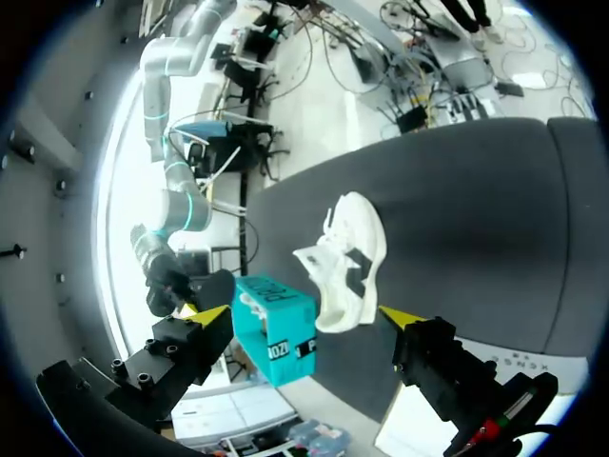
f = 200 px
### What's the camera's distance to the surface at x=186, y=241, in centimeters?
Around 274.0 centimeters

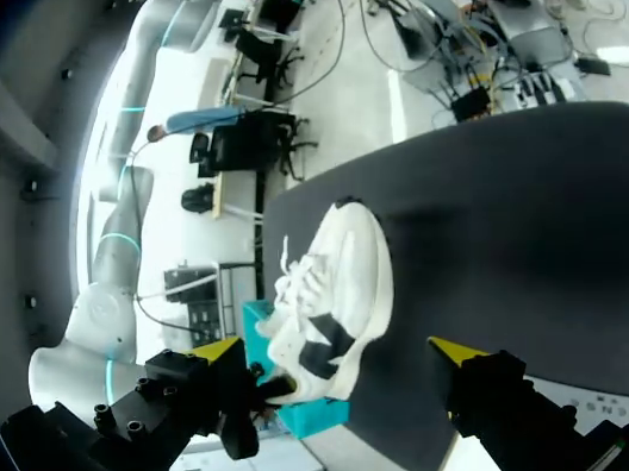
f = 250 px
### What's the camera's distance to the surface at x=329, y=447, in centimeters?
Around 199.2 centimeters

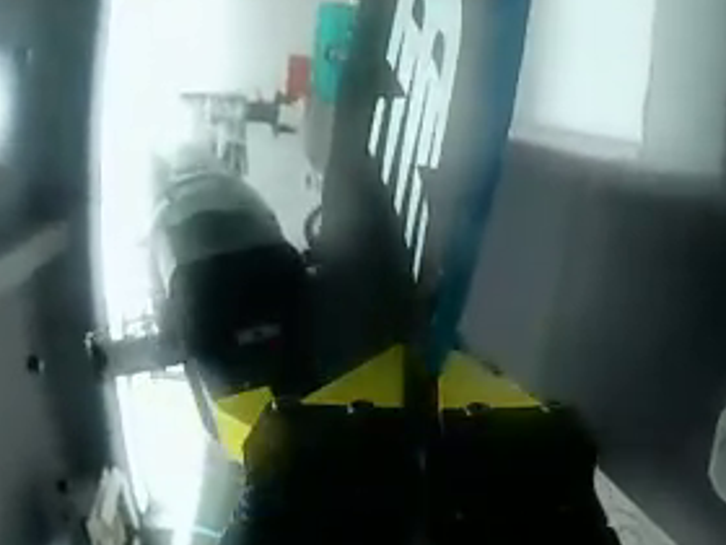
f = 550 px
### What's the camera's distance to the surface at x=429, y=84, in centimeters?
Around 11.2 centimeters

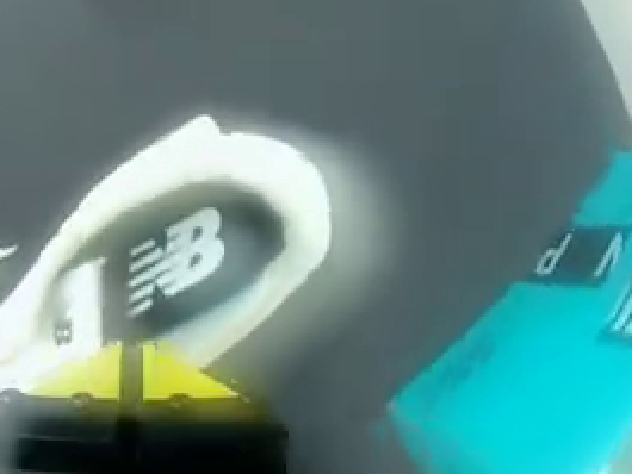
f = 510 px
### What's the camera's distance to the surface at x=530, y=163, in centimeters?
Around 34.5 centimeters

